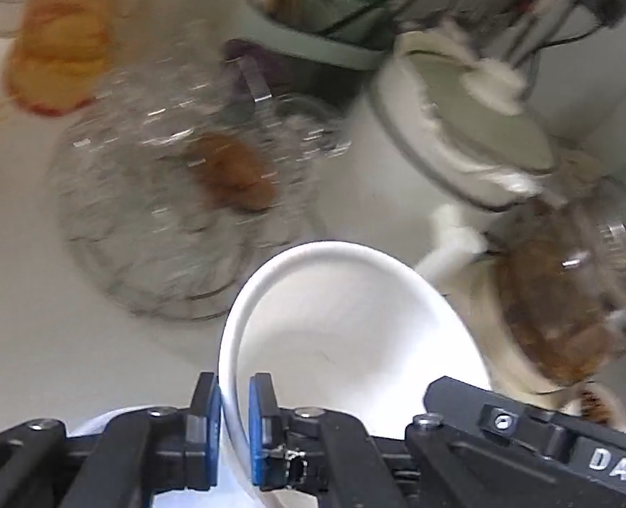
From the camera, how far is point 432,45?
0.476m

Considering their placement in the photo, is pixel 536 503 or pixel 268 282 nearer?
pixel 536 503

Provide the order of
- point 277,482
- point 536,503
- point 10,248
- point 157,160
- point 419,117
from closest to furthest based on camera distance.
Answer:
point 536,503 < point 277,482 < point 157,160 < point 10,248 < point 419,117

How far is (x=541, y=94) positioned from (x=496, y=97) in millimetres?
475

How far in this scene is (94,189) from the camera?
0.314 meters

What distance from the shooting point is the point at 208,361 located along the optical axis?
378mm

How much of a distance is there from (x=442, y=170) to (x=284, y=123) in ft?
0.433

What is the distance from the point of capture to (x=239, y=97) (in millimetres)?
364

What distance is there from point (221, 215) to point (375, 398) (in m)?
0.154

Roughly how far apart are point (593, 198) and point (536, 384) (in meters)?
0.181

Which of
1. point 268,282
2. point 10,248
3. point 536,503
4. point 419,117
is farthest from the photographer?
point 419,117

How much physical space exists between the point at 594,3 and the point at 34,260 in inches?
30.53

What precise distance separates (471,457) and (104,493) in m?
0.065

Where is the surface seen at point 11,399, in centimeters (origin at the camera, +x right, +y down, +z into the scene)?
(-17.8, 8.8, 28.7)

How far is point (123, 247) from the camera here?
37.6 cm

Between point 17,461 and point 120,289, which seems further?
point 120,289

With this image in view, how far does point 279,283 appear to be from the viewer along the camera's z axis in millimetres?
190

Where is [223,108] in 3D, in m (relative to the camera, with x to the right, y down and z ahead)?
(-0.057, -0.095, 0.348)

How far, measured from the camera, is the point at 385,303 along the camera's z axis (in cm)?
21.6

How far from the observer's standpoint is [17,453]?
7.8 cm

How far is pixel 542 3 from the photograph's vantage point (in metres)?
0.489

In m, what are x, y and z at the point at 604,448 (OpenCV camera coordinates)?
(0.086, 0.054, 0.135)

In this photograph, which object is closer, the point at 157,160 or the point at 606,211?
the point at 157,160
